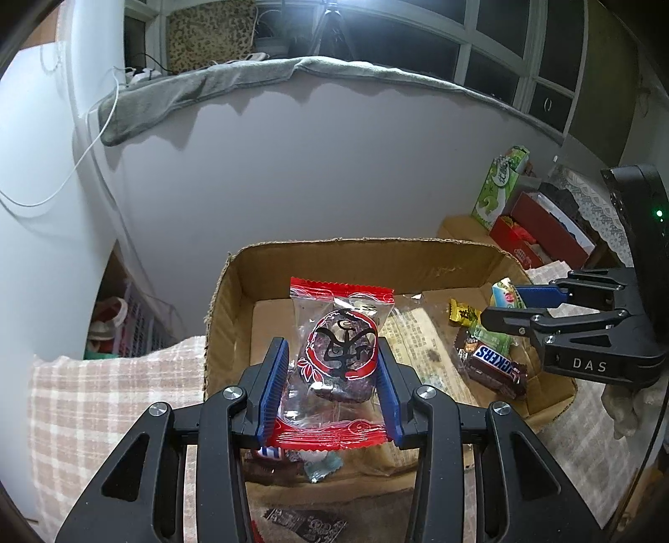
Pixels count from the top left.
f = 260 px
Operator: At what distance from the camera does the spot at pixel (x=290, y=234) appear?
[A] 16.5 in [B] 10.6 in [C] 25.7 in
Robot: C
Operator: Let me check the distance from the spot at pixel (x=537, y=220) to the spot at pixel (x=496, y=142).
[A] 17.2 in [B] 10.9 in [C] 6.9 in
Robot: B
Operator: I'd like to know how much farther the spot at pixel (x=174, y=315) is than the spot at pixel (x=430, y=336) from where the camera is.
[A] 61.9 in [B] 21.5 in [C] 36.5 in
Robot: B
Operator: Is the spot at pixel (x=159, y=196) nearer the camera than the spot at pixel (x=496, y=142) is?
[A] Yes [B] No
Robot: A
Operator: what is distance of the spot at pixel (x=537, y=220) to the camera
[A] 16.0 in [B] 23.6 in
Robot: B
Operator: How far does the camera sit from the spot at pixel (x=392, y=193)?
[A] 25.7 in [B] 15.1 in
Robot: A
